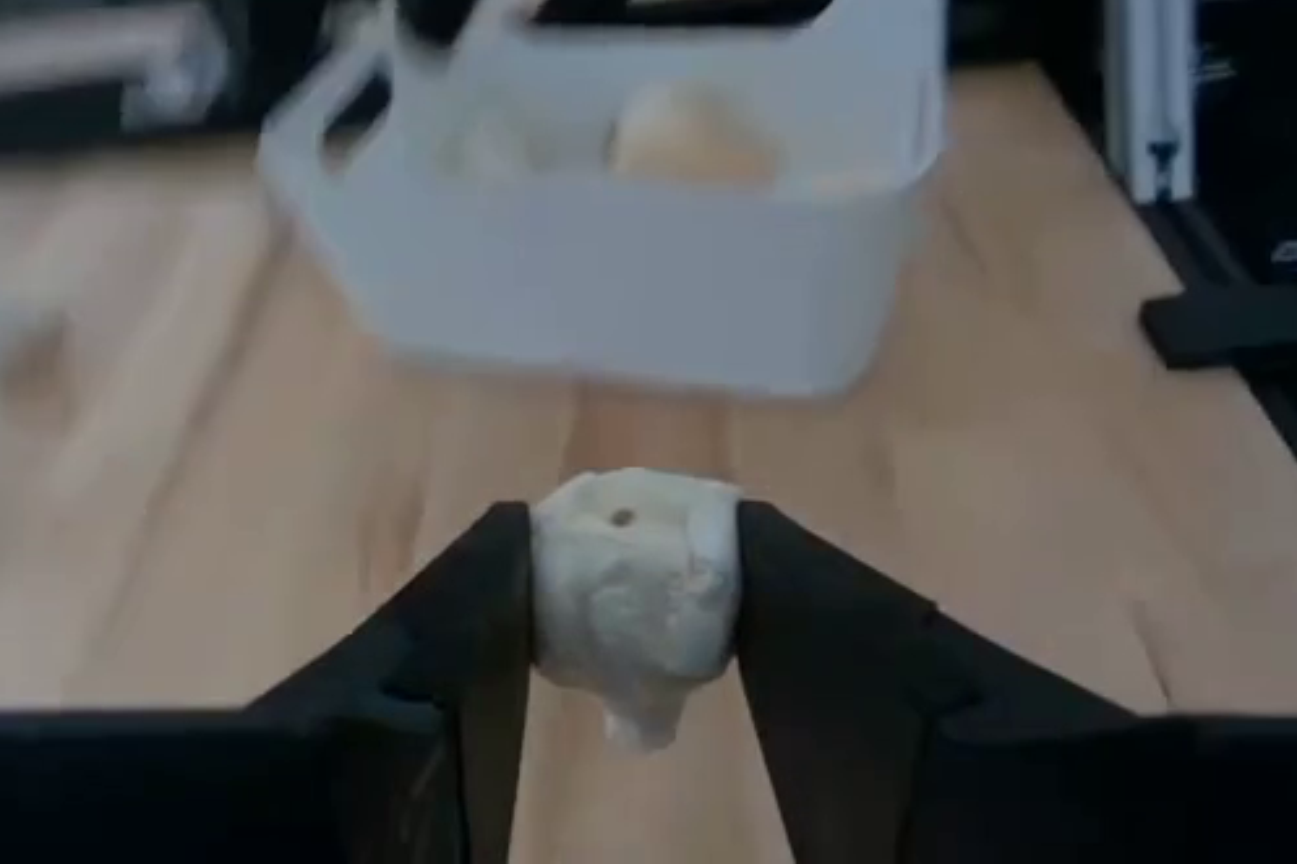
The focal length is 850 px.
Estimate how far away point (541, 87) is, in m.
0.333
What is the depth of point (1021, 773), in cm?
4.8
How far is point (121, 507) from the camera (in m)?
0.273
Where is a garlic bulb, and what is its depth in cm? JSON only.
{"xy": [632, 525], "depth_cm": 9.8}
